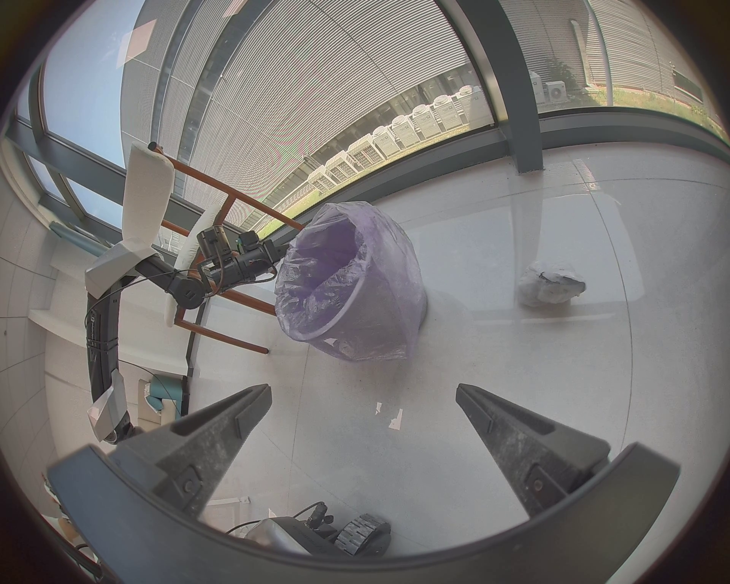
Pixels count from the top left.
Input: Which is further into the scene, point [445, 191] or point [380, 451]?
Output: Point [445, 191]
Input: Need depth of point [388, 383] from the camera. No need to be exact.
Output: 41 centimetres
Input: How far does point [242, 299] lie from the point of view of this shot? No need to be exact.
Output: 45 centimetres
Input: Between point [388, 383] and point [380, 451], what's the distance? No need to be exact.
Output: 16 centimetres
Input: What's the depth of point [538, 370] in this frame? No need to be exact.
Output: 25 centimetres
